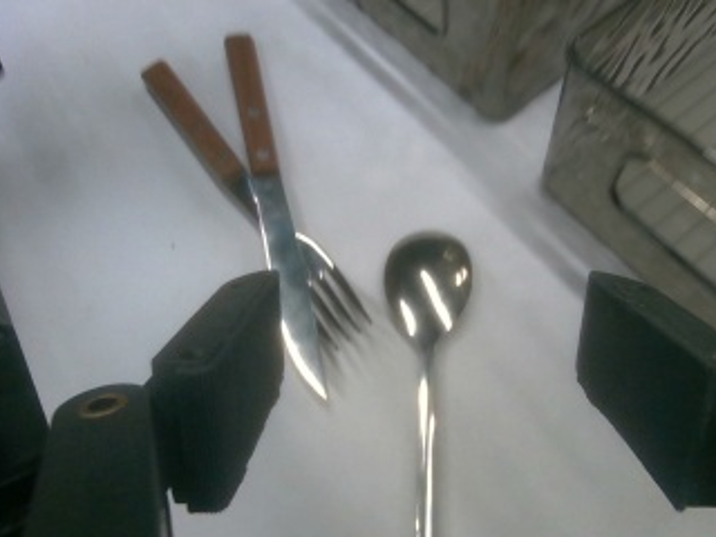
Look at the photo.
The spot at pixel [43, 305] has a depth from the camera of 24.1 cm.
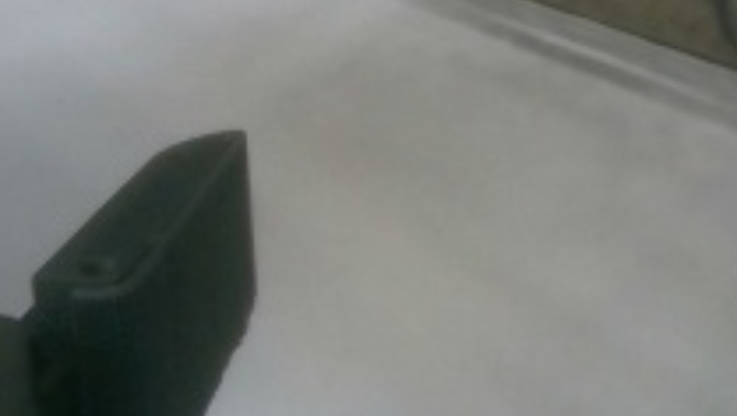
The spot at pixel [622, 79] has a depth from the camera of 25.9 cm.
